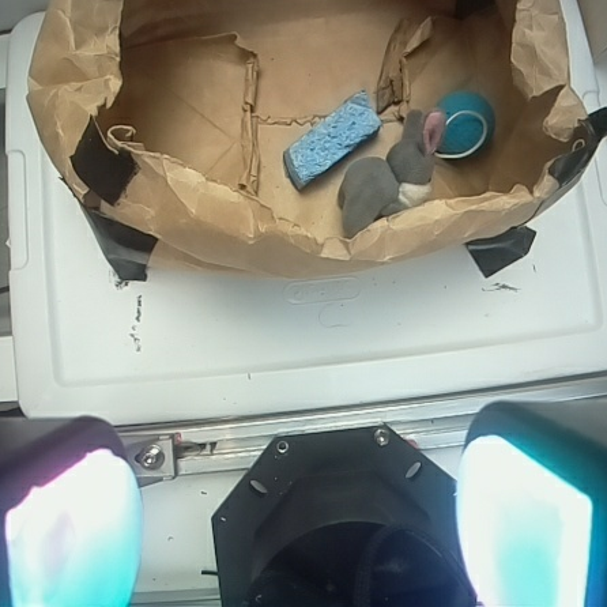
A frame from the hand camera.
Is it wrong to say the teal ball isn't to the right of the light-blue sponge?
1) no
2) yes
2
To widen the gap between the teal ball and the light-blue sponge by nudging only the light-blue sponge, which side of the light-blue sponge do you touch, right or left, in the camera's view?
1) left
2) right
2
